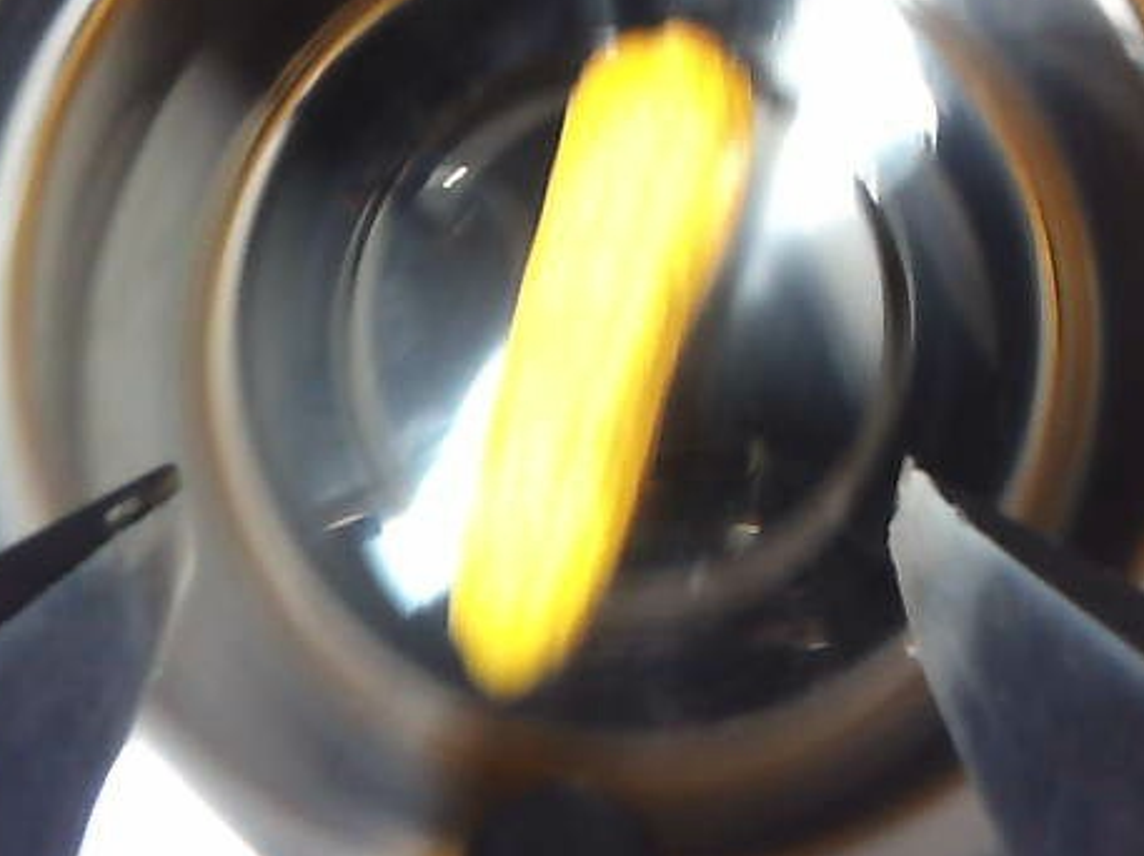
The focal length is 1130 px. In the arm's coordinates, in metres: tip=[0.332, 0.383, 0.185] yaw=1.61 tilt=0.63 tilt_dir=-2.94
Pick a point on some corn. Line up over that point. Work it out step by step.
Corn: at (654, 153)
Going straight down, the gripper lands at: (588, 520)
Error right in the picture ≈ 0.013 m
Error up in the picture ≈ 0.072 m
Picture right, in the arm's axes = (cos(yaw), sin(yaw)) = (cos(1.61), sin(1.61)) = (-0.039, 0.999)
Picture up, in the arm's axes = (-sin(yaw), cos(yaw)) = (-0.999, -0.039)
Move = error right × picture right + error up × picture up = 0.013 × (-0.039, 0.999) + 0.072 × (-0.999, -0.039) = (-0.072, 0.010) m
Goal = tip + move = (0.332, 0.383) + (-0.072, 0.010) = (0.260, 0.393) m
Length of the move = √((-0.072)² + 0.010²) = 0.073 m
Lined up before moving (within 0.02 m)? 0.073 ≥ 0.02, so no
